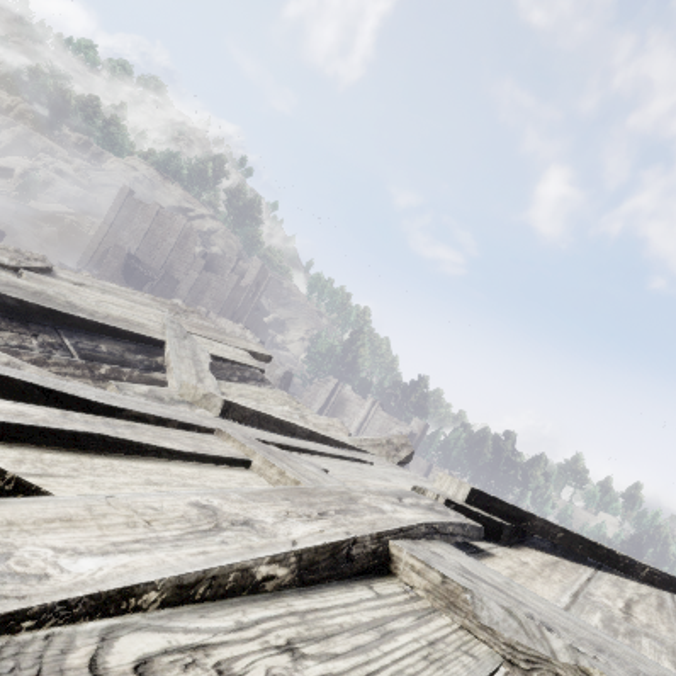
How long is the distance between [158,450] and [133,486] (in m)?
0.58

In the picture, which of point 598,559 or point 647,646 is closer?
point 647,646

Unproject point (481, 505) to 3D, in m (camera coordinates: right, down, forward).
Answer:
(1.09, 1.28, 3.93)

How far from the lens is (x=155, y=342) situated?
274 inches

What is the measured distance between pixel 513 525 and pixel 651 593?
1.30 meters

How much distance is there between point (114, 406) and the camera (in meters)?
3.10

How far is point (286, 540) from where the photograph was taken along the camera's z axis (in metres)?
1.63

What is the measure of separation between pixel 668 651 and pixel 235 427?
3.20 meters

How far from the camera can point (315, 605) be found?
1444 millimetres

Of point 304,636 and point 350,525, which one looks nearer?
point 304,636

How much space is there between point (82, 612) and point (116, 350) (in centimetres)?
565

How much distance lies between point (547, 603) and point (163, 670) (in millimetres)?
1614

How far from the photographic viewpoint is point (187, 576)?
1.21m

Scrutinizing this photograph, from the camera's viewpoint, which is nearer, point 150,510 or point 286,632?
point 286,632

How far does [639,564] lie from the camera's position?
4346 mm

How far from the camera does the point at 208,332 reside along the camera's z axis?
28.1 feet

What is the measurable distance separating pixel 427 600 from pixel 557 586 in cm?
156

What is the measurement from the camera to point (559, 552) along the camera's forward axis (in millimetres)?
4373

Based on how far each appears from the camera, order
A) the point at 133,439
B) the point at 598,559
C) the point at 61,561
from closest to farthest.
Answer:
the point at 61,561
the point at 133,439
the point at 598,559

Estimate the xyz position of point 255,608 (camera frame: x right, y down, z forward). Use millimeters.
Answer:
(-201, 672, 1290)

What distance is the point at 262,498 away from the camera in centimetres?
209

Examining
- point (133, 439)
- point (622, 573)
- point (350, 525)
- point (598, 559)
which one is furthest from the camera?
point (622, 573)

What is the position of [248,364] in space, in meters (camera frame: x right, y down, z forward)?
(-1.31, 0.45, 8.22)
